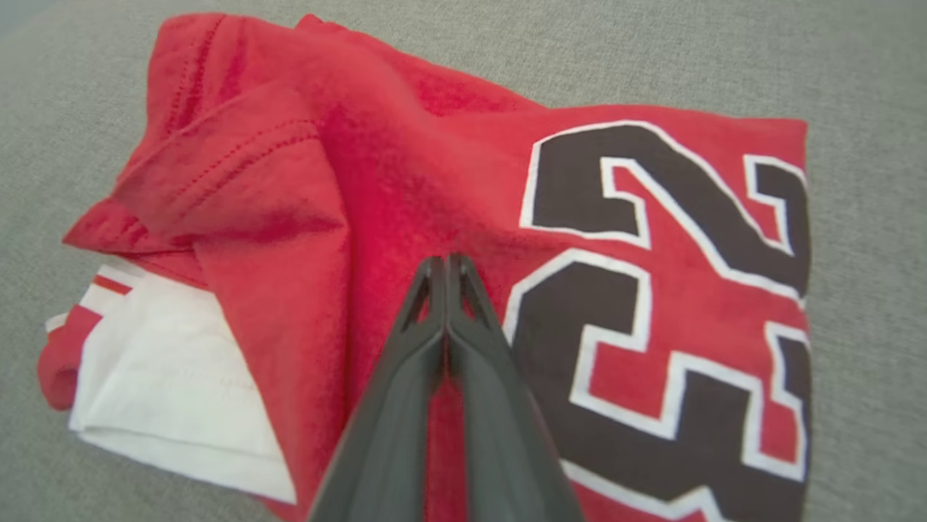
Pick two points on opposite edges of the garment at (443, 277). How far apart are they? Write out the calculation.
Actual span ≈ 19.2 cm
Edge pixels: (129, 260), (804, 298)
Span in pixels = √((804 - 129)² + (298 - 260)²) = 676 px
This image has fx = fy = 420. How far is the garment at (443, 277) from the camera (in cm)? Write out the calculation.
Depth = focal length · actual span / span in pixels = 420 · 19.2 / 676 = 11.9 cm
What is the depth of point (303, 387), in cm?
9.9
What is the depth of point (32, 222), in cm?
19.9
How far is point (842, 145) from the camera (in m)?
0.144
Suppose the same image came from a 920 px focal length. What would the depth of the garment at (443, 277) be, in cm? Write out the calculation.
Depth = focal length · actual span / span in pixels = 920 · 19.2 / 676 = 26.1 cm
